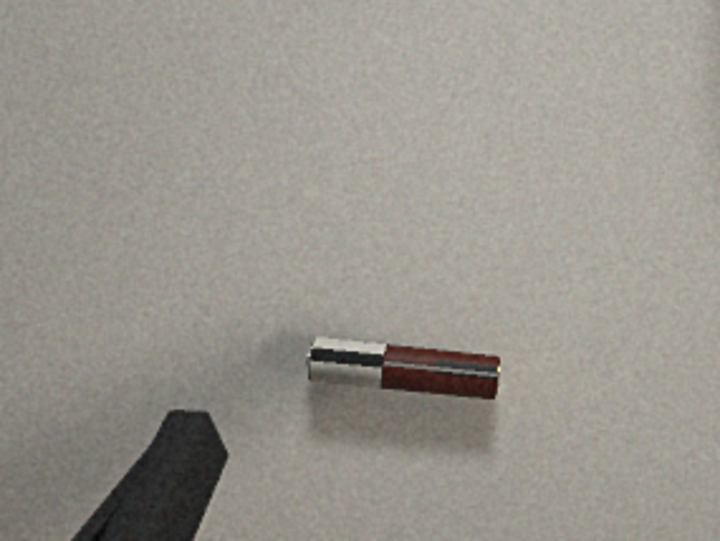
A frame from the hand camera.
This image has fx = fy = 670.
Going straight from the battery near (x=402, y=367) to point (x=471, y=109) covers 6.5 centimetres.
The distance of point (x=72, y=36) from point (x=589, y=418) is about 15.5 centimetres.
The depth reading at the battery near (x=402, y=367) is 15.6 centimetres.
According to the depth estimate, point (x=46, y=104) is 17.8 centimetres from the camera.
